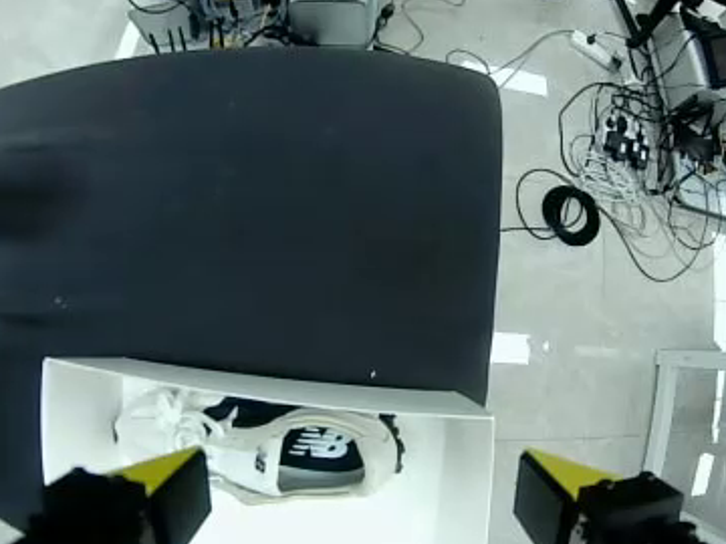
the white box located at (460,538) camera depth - 31.3 centimeters
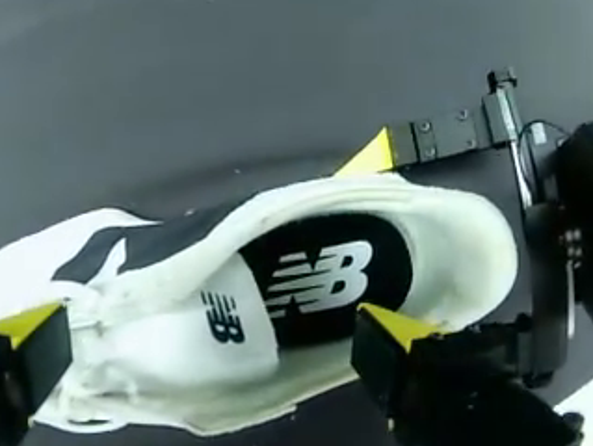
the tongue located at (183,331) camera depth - 13.8 centimeters
